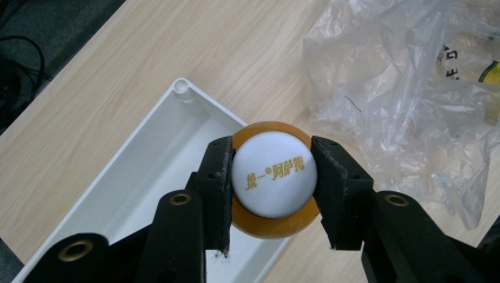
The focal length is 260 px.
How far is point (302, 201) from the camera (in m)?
0.09
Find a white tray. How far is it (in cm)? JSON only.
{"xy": [150, 168], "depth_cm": 35.3}
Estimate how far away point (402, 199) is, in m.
0.07
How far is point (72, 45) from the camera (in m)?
1.19
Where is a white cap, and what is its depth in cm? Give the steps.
Position in the image: (275, 175)
Edge pixels: (274, 131), (274, 217)
Apparent size = 217 - 131 = 86 px
True size ≈ 3.1 cm
Distance from the camera = focal length * true size / apparent size = 260 * 3.1 / 86 = 9.4 cm
